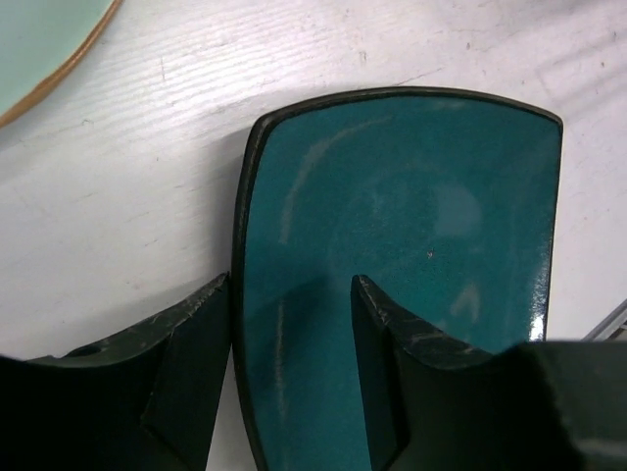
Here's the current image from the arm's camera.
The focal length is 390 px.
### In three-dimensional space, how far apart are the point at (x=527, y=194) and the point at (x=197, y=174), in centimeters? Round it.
16 centimeters.

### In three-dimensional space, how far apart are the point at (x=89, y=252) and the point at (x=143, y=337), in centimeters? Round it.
6 centimeters.

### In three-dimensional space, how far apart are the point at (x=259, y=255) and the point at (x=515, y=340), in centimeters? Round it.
17 centimeters.

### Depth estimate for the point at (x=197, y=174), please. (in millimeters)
138 millimeters.

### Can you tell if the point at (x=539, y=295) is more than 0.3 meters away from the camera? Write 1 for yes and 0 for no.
0

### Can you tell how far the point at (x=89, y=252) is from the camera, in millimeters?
126 millimeters.

